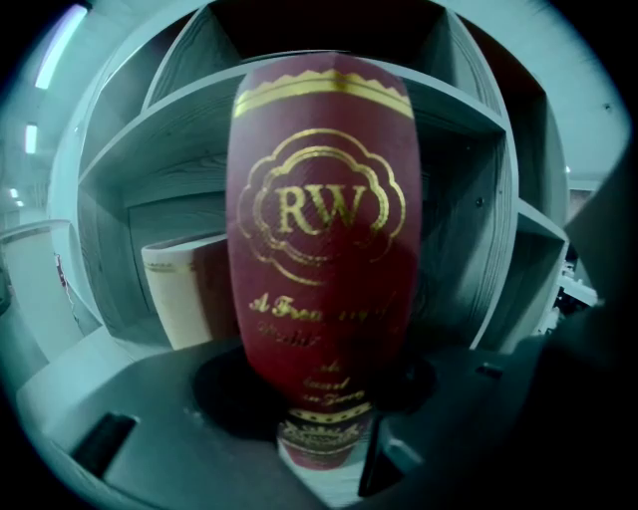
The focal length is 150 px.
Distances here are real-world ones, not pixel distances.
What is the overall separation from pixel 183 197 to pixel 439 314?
0.398 m

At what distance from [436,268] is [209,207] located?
1.073 feet

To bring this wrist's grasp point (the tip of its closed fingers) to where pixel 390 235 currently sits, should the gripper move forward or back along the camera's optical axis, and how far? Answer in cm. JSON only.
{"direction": "back", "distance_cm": 6.3}

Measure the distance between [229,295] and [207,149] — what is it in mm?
183

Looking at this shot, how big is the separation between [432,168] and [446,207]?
6.1 centimetres

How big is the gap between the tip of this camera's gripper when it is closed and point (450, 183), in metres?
0.193

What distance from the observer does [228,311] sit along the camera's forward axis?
105 millimetres

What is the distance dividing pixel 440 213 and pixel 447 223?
17 mm

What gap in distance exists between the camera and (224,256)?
10.0cm

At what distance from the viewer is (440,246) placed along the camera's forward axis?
15.1 cm

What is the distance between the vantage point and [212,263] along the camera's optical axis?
0.285 feet

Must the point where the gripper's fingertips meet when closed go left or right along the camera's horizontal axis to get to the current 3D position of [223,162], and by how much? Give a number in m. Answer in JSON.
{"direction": "left", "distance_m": 0.138}

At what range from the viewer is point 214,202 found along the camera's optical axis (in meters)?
0.195

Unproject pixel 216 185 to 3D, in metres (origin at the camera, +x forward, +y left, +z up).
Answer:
(0.175, 0.143, 0.097)

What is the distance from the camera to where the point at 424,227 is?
0.595ft

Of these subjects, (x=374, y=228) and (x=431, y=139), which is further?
(x=431, y=139)

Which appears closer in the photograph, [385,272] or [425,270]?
[385,272]

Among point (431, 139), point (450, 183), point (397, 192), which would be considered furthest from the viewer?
point (450, 183)

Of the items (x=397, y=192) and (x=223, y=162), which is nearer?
(x=397, y=192)

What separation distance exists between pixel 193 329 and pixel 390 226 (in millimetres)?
124

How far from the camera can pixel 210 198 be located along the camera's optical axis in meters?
0.194

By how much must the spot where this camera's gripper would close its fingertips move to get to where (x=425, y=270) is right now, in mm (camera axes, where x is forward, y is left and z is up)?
(68, -134, 33)

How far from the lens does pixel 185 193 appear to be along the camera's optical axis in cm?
17.7

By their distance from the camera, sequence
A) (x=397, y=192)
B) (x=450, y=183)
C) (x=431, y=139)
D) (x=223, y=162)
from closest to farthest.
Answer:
(x=397, y=192), (x=431, y=139), (x=450, y=183), (x=223, y=162)

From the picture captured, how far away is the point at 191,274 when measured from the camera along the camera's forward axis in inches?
2.74

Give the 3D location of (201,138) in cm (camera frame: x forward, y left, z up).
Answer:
(11.3, 12.7, 12.6)

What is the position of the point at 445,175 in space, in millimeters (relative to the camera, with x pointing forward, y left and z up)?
(133, -147, 93)
